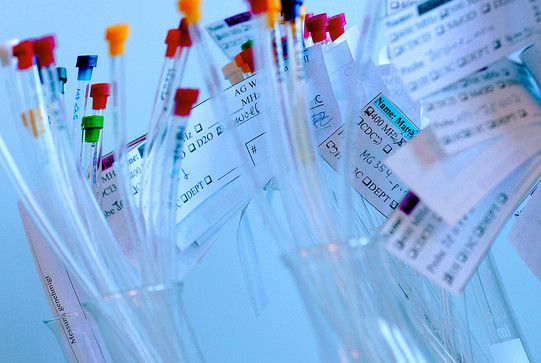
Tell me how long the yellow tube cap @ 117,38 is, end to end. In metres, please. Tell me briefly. The estimated length of the yellow tube cap @ 117,38 is 0.011 m.
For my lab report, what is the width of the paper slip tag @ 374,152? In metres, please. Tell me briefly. A grasp on the paper slip tag @ 374,152 requires a jaw opening of about 0.047 m.
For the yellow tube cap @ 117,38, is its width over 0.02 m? no
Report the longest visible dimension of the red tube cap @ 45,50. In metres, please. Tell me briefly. A ruler laid along the red tube cap @ 45,50 would read about 0.011 m.
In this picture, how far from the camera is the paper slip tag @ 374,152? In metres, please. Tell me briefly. Looking through the camera, the paper slip tag @ 374,152 is about 0.398 m away.
